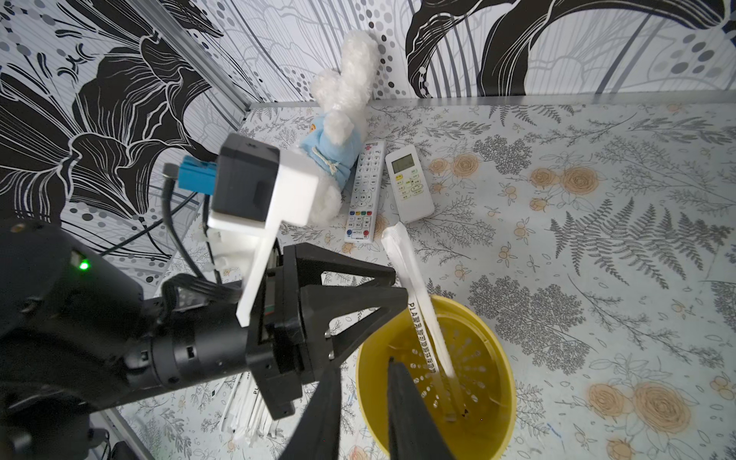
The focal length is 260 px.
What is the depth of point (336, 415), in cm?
7.5
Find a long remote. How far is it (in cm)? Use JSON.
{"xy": [369, 170], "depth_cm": 44.8}
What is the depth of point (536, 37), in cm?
35.7
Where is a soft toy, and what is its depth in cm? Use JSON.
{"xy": [341, 91], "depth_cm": 42.5}
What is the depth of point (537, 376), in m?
0.286
